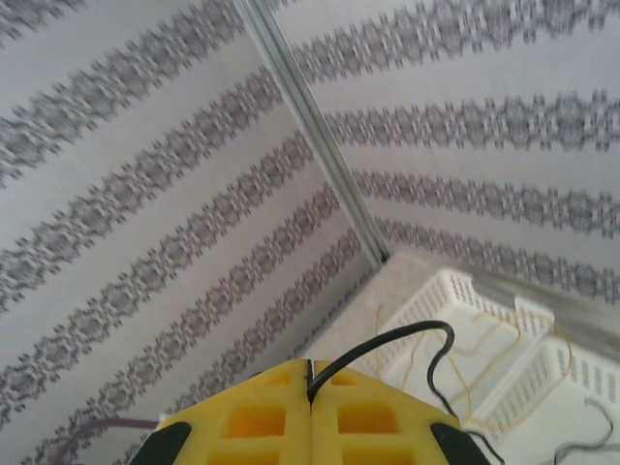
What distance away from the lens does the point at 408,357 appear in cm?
69.1

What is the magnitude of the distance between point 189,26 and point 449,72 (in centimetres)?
41.1

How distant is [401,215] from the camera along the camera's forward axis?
0.805m

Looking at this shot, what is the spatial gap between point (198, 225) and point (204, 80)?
248mm

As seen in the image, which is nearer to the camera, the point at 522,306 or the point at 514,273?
the point at 522,306

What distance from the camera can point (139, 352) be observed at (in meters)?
0.674

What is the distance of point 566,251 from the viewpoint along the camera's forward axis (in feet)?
1.825

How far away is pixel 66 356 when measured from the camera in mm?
606

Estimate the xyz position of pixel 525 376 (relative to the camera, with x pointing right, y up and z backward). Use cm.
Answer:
(29.3, -19.0, -51.3)

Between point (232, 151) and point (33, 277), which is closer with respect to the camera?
point (33, 277)

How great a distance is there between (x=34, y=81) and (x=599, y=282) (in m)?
0.843

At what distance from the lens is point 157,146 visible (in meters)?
0.619

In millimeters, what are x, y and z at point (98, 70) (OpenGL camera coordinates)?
(-308, 242, -548)

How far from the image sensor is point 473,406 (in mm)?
574

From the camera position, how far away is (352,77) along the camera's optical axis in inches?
24.65

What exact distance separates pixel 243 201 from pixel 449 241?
40.8 centimetres
